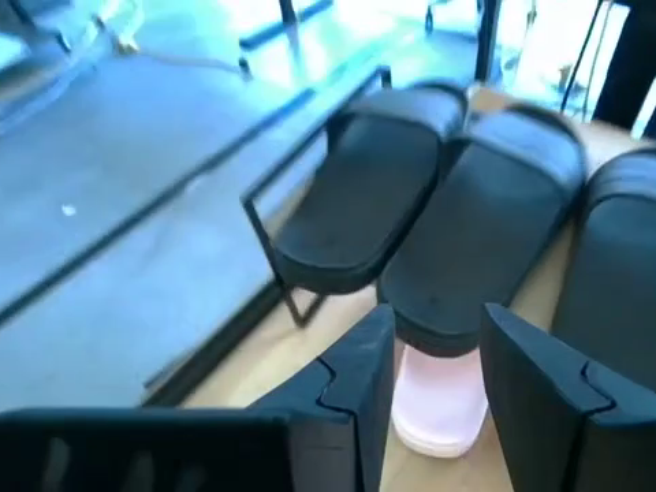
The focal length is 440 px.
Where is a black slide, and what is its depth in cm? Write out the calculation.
Pixel: (491, 220)
Opposite edges: (429, 201), (536, 259)
Apparent size = √((536 - 429)² + (259 - 201)²) = 122 px
True size ≈ 8.1 cm
Distance = focal length · true size / apparent size = 440 · 8.1 / 122 = 29.2 cm
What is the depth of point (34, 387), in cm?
137.6
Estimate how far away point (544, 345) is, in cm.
8.3
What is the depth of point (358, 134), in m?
0.348
